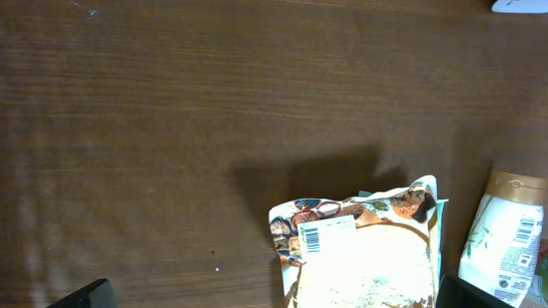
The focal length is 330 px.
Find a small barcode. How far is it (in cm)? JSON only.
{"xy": [523, 234], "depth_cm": 30.7}
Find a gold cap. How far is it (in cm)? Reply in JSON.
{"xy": [514, 188], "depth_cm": 30.6}
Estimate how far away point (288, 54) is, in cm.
30.0
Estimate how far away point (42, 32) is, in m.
0.26
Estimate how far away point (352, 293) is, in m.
0.30
